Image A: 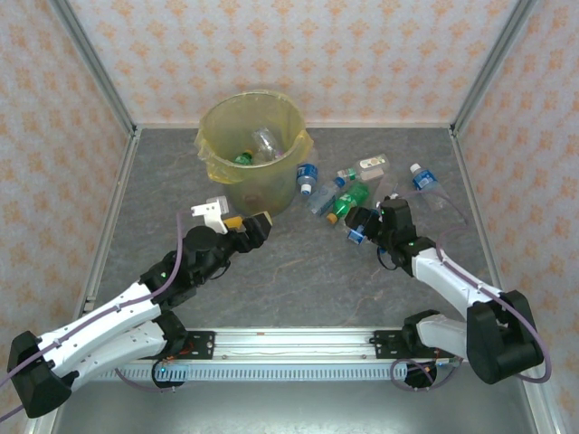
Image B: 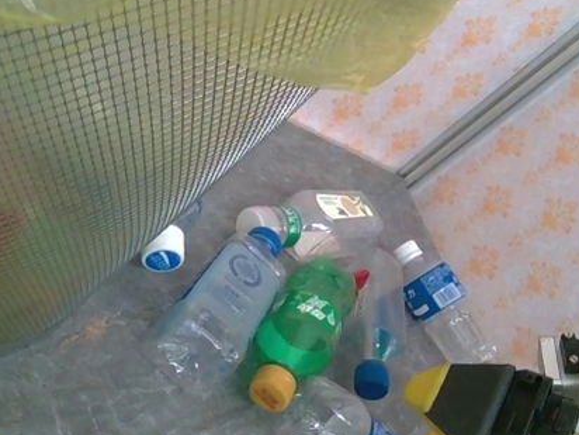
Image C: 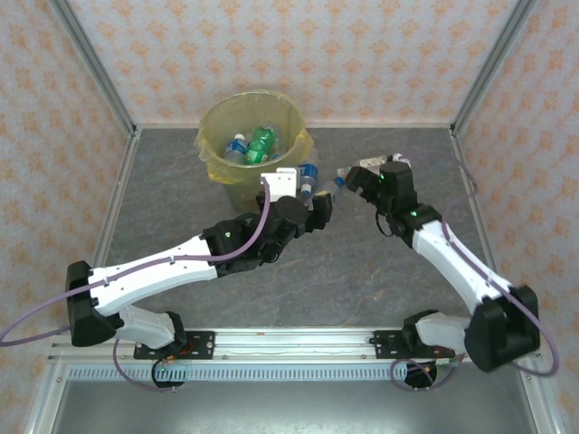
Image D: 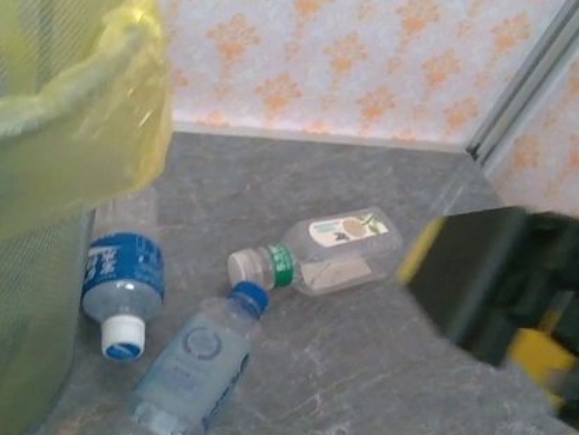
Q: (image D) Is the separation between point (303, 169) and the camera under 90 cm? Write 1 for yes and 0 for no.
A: 1
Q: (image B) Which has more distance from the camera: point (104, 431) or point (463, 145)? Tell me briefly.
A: Point (463, 145) is deeper.
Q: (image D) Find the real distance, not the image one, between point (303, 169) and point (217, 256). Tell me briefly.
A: ~18.7 cm
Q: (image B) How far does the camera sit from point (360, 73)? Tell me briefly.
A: Maybe 20.6 cm.
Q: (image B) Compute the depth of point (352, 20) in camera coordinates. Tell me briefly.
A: Approximately 16.4 cm.
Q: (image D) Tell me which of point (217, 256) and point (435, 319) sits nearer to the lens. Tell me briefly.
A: I'd say point (435, 319).
